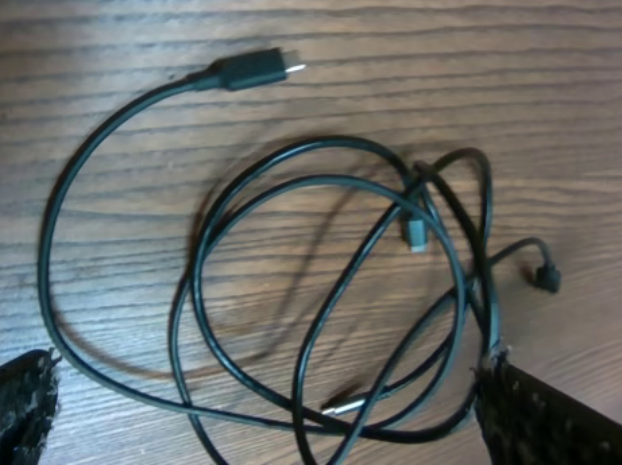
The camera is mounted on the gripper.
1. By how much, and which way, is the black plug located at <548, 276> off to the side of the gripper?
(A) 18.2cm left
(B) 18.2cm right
B
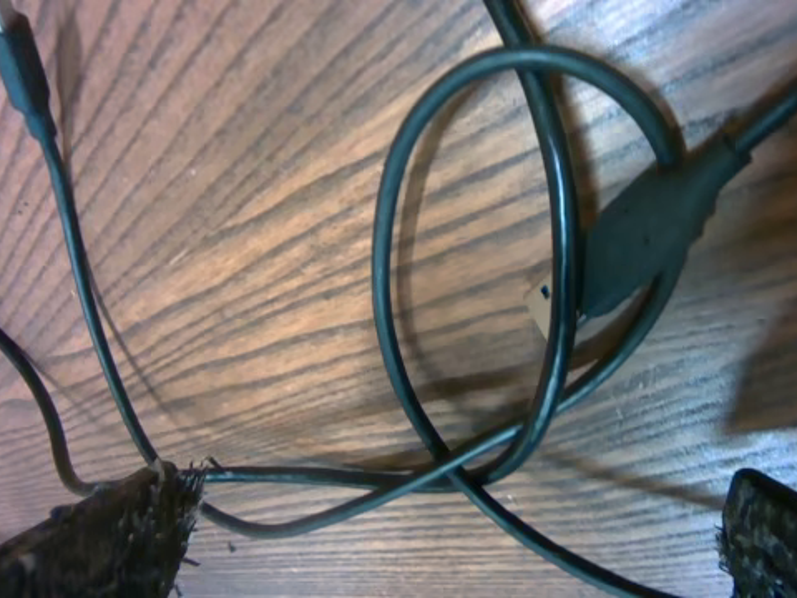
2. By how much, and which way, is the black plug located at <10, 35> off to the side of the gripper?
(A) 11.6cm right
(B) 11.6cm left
B
